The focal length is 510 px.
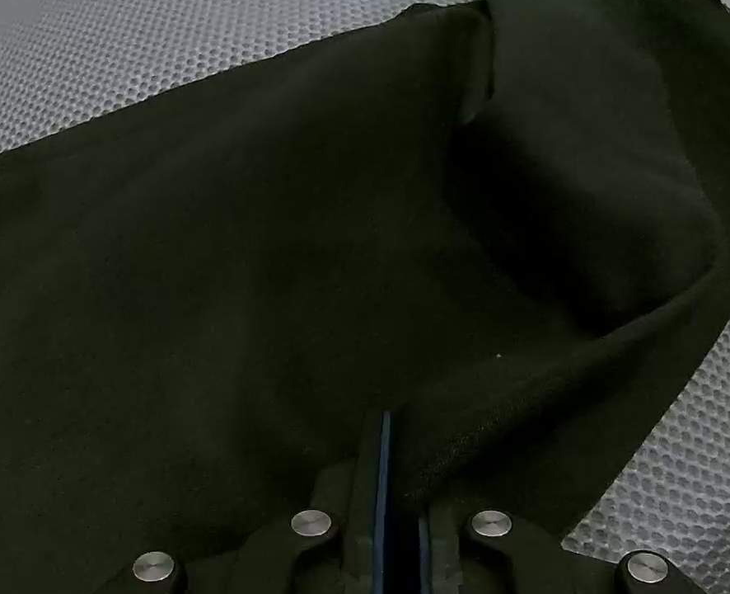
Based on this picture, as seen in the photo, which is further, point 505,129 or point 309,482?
point 505,129

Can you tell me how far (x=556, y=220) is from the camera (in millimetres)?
149

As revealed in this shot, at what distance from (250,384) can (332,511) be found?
59 mm

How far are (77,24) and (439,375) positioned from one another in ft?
0.854

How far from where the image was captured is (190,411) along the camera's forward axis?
130 millimetres

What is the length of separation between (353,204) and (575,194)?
7.1 cm

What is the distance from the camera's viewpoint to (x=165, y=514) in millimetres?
118

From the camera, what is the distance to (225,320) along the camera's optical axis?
142mm

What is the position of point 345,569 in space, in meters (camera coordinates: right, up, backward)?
(-0.003, -0.041, -0.069)

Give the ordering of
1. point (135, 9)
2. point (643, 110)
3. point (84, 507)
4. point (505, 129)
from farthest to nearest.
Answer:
point (135, 9) → point (643, 110) → point (505, 129) → point (84, 507)

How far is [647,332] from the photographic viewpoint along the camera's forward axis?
140 mm

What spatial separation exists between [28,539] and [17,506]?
0.010 meters

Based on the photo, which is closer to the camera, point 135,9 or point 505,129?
point 505,129

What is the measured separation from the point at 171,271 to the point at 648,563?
14.1 cm

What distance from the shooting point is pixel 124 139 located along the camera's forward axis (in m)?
0.175

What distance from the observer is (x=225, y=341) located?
13.9cm

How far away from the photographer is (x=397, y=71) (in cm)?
18.1

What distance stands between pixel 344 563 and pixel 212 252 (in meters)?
0.106

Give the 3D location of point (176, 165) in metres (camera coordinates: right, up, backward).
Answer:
(-0.065, 0.045, -0.163)

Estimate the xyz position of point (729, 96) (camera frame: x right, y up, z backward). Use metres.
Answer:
(0.212, 0.118, -0.225)

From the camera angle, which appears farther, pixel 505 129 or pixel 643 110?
pixel 643 110

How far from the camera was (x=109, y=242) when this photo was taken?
150 millimetres

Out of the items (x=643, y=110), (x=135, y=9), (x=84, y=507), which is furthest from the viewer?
(x=135, y=9)
